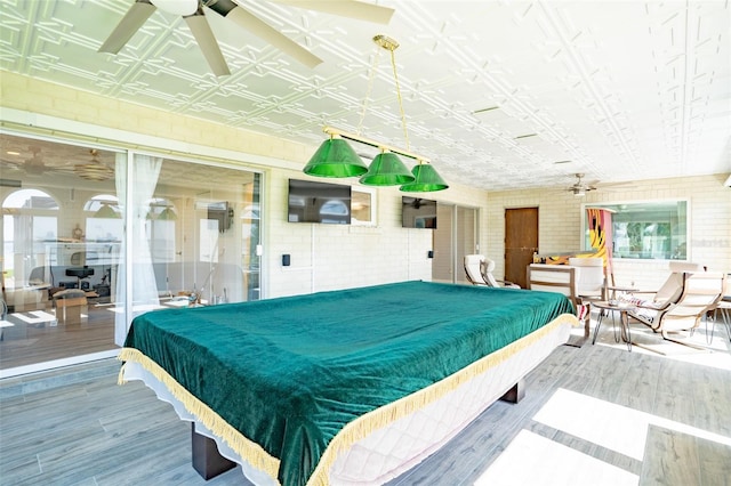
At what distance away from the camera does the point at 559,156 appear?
554 centimetres

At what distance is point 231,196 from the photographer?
480 centimetres

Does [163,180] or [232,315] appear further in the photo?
[163,180]

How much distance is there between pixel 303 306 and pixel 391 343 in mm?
1213

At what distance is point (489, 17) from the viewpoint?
2137mm

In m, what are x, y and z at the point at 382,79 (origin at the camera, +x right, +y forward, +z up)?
(0.14, 2.95, 1.39)

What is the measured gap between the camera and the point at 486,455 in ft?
7.18

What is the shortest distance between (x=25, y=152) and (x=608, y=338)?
285 inches

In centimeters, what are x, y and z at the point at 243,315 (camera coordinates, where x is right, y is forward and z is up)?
(-80, 228, -48)

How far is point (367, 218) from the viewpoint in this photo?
6.03m

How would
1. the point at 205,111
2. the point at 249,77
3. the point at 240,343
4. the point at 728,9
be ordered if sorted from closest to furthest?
1. the point at 240,343
2. the point at 728,9
3. the point at 249,77
4. the point at 205,111

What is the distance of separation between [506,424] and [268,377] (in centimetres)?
212

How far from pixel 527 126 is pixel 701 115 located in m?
1.73

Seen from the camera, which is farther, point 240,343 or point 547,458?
point 547,458

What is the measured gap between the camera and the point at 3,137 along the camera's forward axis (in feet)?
10.1

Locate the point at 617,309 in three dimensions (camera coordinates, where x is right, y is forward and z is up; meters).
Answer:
(3.27, 4.51, -0.87)

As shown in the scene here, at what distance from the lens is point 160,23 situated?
7.20 ft

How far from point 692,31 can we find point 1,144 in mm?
5486

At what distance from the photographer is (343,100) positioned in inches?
135

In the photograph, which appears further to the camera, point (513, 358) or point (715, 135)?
point (715, 135)

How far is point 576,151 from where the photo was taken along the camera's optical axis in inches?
203

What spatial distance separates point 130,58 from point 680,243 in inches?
369

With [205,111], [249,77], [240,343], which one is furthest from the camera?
[205,111]
